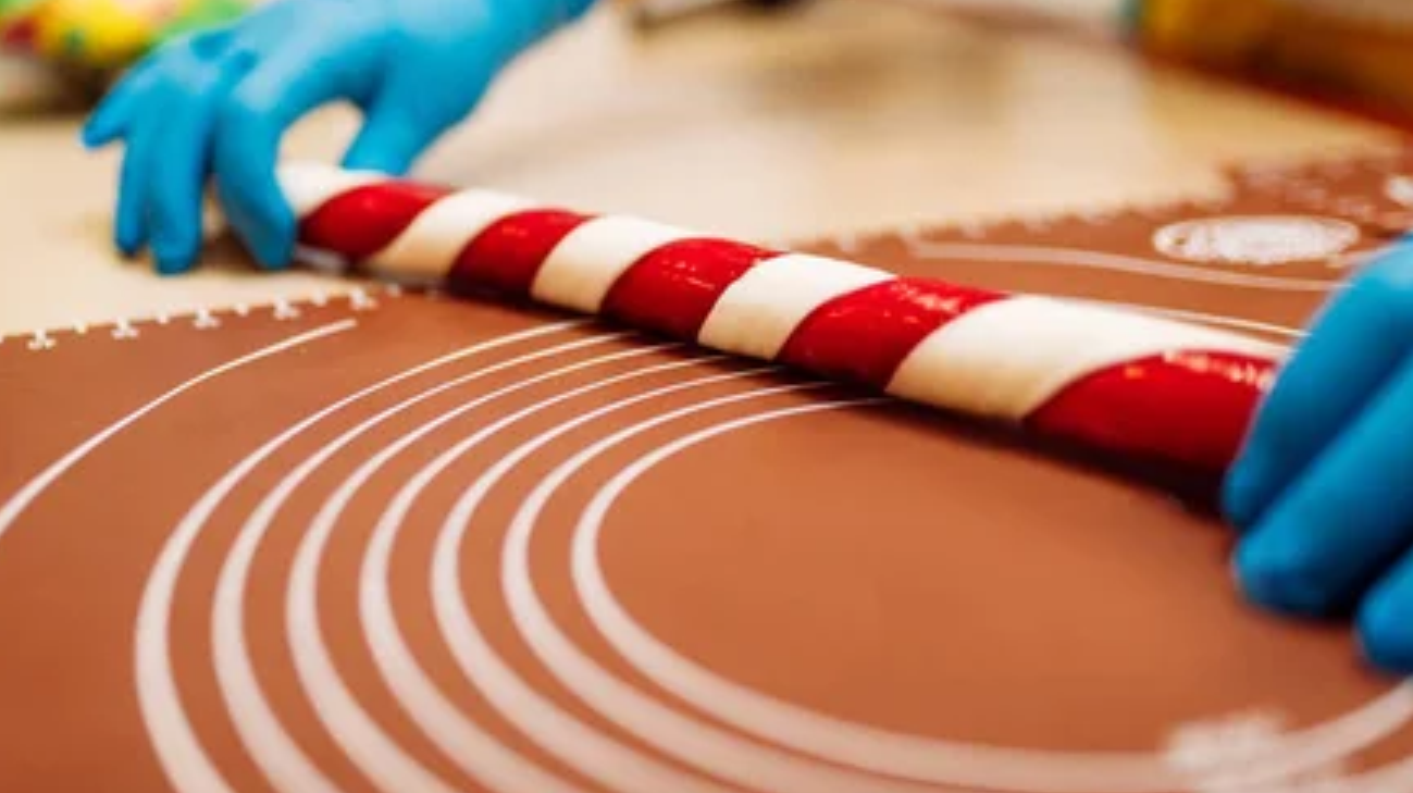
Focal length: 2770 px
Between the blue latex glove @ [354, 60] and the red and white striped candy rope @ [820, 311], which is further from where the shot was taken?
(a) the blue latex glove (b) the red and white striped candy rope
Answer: a
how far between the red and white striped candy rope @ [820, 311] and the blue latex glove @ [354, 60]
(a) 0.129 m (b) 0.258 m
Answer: b
